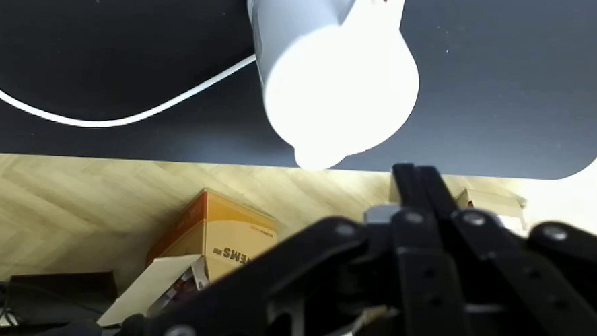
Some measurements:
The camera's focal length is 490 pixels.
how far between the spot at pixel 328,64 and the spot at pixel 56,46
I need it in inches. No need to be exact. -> 13 inches
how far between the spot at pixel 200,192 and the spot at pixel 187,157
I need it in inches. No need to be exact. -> 44 inches
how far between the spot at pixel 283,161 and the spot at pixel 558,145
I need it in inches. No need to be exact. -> 16 inches
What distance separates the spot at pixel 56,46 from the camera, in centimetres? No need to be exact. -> 52 centimetres.
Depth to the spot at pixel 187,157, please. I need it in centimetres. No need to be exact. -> The spot at pixel 187,157 sits about 64 centimetres away.
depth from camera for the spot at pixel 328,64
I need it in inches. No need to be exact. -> Estimated at 14 inches.
